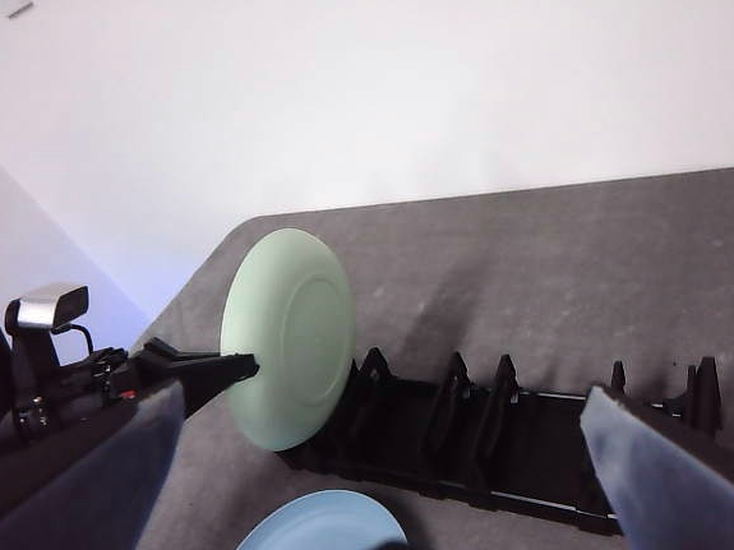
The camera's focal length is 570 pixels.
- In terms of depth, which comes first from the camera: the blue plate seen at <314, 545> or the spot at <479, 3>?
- The blue plate seen at <314, 545> is in front.
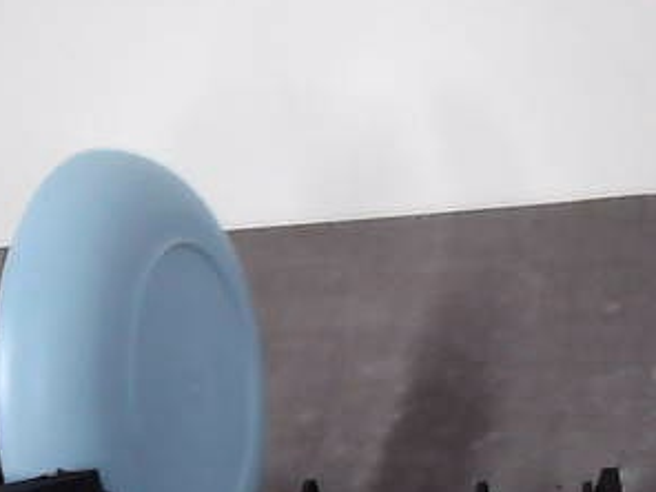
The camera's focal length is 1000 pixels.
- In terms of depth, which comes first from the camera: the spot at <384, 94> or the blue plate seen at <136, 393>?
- The blue plate seen at <136, 393> is in front.
